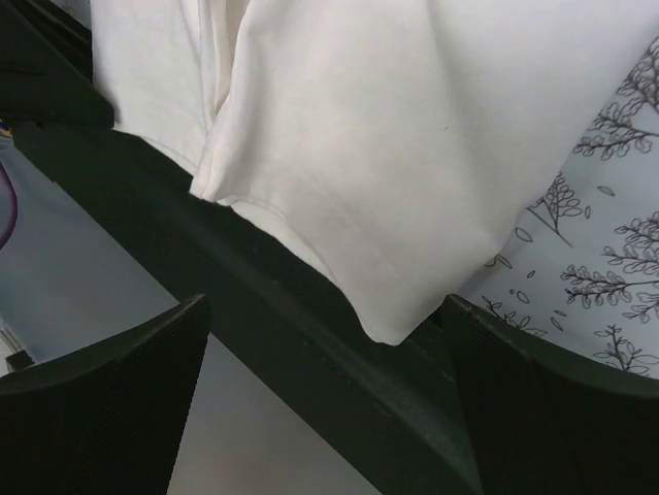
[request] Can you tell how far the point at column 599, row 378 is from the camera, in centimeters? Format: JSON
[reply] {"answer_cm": 7.3}
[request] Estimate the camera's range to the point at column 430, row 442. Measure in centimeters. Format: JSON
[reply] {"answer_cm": 19.4}
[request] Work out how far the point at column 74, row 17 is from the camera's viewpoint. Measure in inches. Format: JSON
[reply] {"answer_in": 9.4}
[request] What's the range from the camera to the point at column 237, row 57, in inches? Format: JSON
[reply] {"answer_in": 5.9}
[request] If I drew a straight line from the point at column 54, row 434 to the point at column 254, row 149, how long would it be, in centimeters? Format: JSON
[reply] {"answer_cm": 13.1}
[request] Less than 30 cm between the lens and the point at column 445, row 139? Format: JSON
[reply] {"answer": true}
